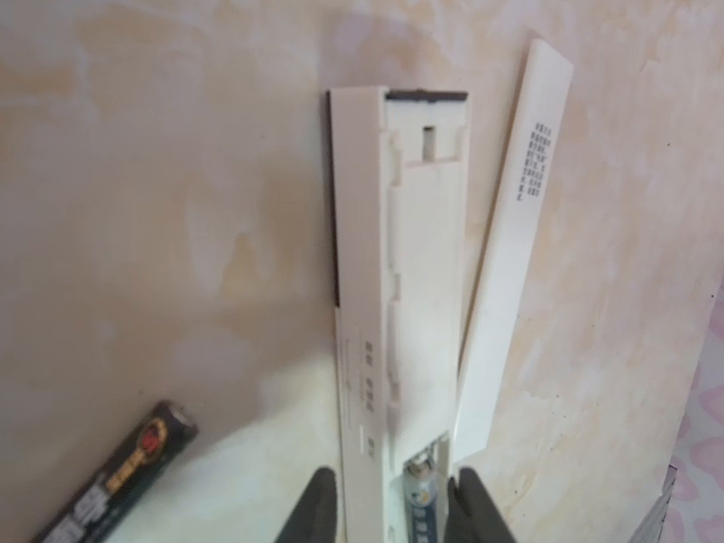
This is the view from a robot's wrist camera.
### From the seated battery near 421,511, in which camera directions and by how much does the cover plate near 515,252 lie? Left/right, up/down, forward/back please. A rough figure will do.
2 inches right; 3 inches up; 1 inch forward.

### From the black battery near 98,520 to the cover plate near 515,252: what is the 3D move in camera-relative left/right, up/down and forward/back? A rough figure will do.
4 inches right; 2 inches up; 3 inches forward.

### Compared to the black battery near 98,520, which way vertically is the slim white remote in the image, down or up?
Up.

### To end up at the black battery near 98,520, should the slim white remote be nudged left or right?
Left.

### Hey, if I nudge the gripper 1.6 inches forward, are the fingertips going to end up past the slim white remote? Reply YES or NO.
YES.

